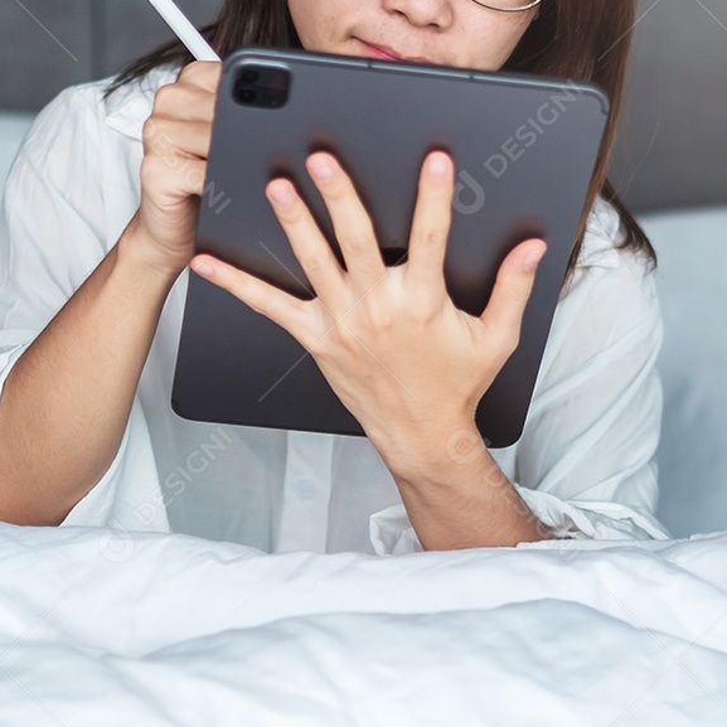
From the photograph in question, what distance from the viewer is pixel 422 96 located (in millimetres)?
624

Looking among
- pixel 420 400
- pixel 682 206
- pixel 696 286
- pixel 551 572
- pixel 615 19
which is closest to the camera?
pixel 551 572

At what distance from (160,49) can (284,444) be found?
337 millimetres

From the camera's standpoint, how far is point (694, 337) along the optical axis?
110 cm

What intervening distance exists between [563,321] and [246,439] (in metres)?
0.26

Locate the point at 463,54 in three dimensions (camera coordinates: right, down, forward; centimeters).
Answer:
(7, -21, 84)

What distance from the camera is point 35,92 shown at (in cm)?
142

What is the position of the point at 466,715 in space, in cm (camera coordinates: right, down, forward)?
(4, 13, 48)

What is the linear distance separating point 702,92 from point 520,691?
1.08 m

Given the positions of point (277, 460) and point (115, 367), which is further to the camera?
point (277, 460)

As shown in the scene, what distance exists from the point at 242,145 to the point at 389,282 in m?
0.11

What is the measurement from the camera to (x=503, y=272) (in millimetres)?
691

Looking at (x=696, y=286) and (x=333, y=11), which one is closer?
(x=333, y=11)

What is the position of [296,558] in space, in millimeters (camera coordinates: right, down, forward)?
(-33, 96, 623)

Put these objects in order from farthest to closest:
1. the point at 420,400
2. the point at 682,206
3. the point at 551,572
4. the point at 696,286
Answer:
1. the point at 682,206
2. the point at 696,286
3. the point at 420,400
4. the point at 551,572

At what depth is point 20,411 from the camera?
78 centimetres

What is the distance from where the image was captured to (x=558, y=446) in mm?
953

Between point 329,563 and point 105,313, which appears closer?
point 329,563

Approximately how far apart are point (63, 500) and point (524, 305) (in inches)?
12.6

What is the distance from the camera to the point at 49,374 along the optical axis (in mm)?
768

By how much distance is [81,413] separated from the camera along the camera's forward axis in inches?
30.3

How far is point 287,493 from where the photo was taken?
36.8 inches

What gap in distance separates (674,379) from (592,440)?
21cm
